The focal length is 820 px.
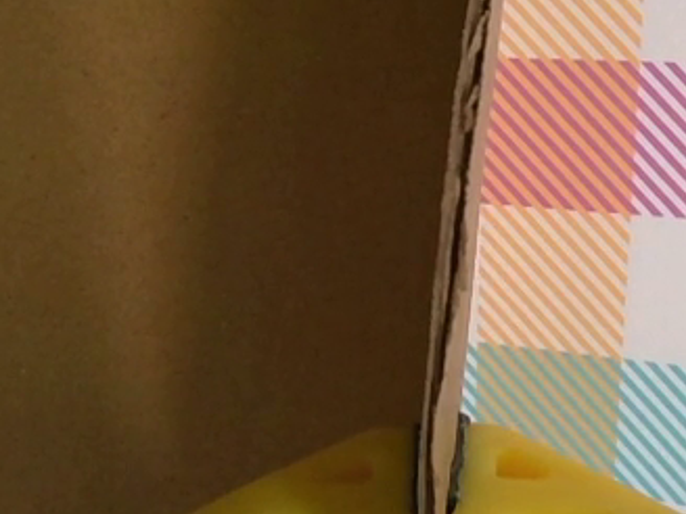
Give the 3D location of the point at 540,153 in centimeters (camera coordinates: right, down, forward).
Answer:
(11.6, -6.0, 47.1)

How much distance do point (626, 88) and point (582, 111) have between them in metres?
0.028

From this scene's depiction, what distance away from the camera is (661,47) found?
43.1cm

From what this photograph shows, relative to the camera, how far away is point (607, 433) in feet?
1.634

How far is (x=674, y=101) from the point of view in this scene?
43.6 centimetres

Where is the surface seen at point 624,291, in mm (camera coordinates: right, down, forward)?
(165, 20, 473)

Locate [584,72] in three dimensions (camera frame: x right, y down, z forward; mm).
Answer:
(137, -105, 450)

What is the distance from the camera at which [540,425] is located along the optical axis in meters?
0.513

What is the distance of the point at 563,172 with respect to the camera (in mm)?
469

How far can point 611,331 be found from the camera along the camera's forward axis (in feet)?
1.580

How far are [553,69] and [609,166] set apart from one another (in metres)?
0.064

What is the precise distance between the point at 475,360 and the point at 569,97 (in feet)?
0.568

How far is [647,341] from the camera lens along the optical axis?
0.475m

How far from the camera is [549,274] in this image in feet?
1.598

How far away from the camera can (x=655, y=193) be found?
452 mm
